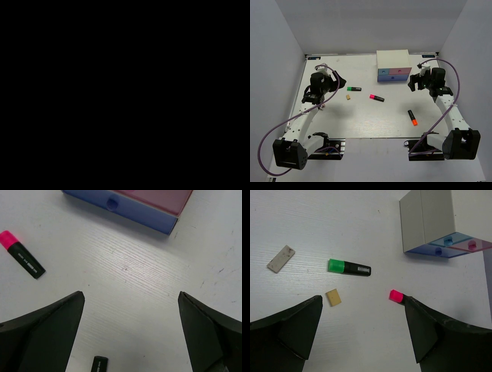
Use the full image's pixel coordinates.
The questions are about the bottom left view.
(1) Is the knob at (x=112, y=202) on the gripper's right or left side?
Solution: Left
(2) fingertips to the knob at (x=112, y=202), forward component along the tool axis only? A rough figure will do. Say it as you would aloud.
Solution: Two hundred millimetres
